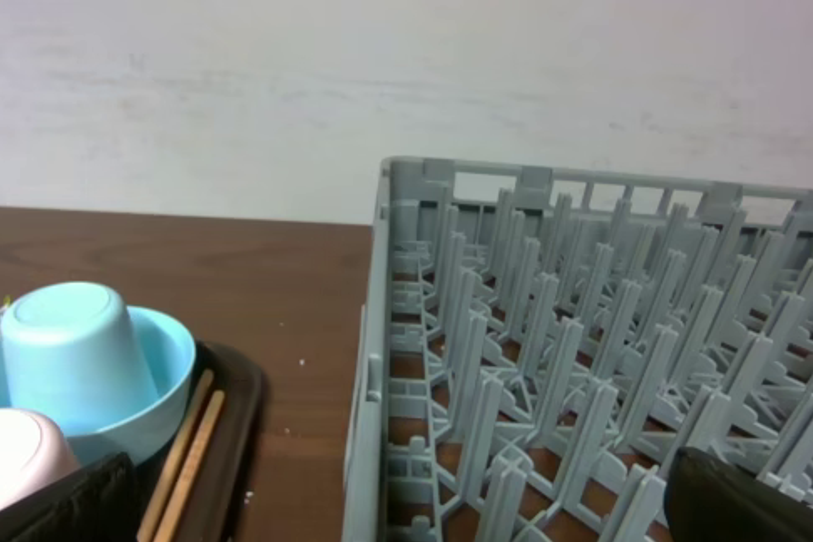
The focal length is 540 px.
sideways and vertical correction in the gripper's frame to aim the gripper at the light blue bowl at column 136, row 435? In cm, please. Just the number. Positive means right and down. (-12.8, 10.4)
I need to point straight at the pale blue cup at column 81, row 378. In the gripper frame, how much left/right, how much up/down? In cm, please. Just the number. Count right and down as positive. (-15.1, 7.3)
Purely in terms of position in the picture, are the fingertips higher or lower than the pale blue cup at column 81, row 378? lower
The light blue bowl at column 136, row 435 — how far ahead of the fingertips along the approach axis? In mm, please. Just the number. 146
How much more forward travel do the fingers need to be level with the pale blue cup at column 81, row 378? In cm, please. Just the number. 14.9
